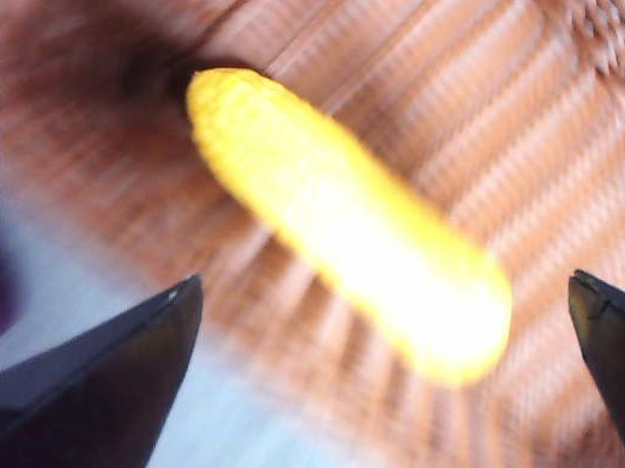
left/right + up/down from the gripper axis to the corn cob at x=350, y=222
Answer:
Left by 1.5 cm, down by 2.1 cm
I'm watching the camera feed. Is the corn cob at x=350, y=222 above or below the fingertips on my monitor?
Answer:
Above
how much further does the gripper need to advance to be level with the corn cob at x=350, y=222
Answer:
8.5 cm
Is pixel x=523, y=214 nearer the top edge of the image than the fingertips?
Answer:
Yes
